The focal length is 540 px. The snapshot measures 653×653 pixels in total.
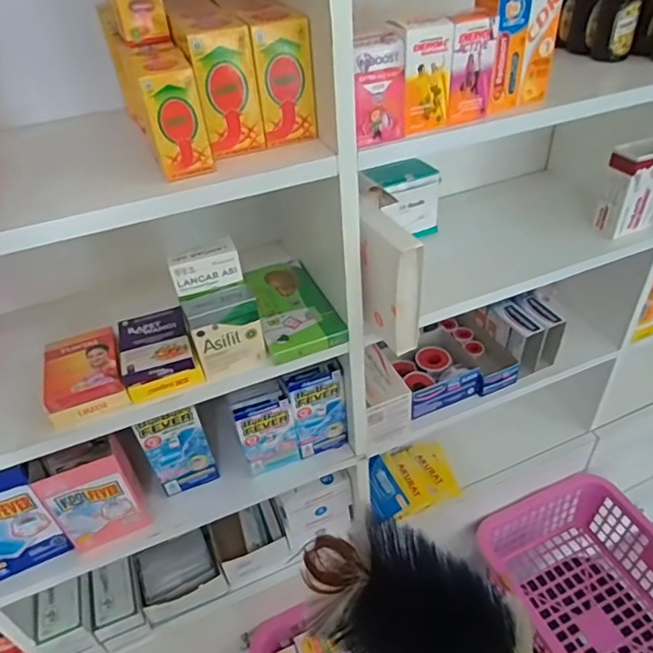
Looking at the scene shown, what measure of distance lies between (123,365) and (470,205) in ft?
2.241

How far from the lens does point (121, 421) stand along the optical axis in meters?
0.589

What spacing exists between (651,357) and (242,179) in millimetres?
1288

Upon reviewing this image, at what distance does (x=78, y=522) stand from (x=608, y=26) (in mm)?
874

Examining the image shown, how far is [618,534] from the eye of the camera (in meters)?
1.032

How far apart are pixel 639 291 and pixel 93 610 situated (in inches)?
37.02

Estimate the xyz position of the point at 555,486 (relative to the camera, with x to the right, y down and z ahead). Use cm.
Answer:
(47.1, 32.9, 107.1)

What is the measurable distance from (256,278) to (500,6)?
0.392 m

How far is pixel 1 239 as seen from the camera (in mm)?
417

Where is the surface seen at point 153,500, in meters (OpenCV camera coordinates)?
(-0.233, 0.237, 0.731)

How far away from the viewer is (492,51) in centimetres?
49.4

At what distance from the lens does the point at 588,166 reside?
0.788 m

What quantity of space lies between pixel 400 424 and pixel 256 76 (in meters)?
0.496

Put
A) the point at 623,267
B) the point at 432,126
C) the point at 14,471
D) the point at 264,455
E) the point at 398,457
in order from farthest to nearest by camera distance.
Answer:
the point at 398,457 > the point at 623,267 > the point at 264,455 > the point at 14,471 > the point at 432,126

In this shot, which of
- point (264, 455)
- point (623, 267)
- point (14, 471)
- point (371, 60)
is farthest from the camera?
point (623, 267)

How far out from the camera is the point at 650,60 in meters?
0.642

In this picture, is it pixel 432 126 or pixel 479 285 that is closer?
pixel 432 126

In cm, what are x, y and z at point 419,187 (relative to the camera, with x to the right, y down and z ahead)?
(12.8, -18.9, 72.8)

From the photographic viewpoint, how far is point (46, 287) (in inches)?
25.72

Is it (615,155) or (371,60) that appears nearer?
(371,60)

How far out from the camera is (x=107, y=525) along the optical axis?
66.4cm

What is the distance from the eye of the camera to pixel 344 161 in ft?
1.592

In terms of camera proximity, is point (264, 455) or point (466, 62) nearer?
point (466, 62)
